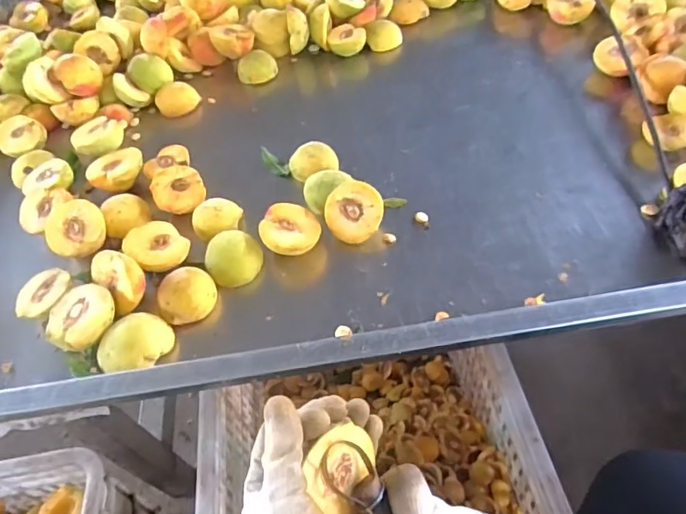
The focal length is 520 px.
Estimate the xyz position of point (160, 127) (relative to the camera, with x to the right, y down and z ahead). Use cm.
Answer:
(-27.6, -19.6, 78.1)

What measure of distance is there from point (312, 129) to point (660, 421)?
69.2cm

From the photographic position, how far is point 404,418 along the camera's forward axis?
723 millimetres

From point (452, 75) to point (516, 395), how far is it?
441 millimetres

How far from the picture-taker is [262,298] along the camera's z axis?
1.712ft

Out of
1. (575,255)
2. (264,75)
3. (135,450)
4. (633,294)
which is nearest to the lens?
(633,294)

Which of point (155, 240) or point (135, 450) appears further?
point (135, 450)

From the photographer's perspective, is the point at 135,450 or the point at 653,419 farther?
the point at 653,419

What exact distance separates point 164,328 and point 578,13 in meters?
0.699

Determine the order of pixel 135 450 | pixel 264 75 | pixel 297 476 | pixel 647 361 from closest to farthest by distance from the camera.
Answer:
pixel 297 476 < pixel 135 450 < pixel 264 75 < pixel 647 361

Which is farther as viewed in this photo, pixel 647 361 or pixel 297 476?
pixel 647 361

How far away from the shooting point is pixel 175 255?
0.539 meters

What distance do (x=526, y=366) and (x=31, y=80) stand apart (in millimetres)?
900

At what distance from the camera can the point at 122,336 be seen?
18.44 inches

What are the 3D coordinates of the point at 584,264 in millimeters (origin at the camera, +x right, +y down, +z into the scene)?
(234, 7, 501)

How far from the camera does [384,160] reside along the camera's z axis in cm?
62.4

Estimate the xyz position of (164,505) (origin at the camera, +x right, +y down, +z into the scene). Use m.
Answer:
(-0.275, 0.384, 0.797)

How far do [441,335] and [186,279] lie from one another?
24.9cm

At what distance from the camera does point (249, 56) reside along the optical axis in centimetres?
76.3

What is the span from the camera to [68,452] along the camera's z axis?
0.568 m

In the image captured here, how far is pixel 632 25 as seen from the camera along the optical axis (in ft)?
2.357

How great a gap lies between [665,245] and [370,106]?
0.401 metres

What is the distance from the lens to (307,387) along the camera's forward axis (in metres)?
0.839
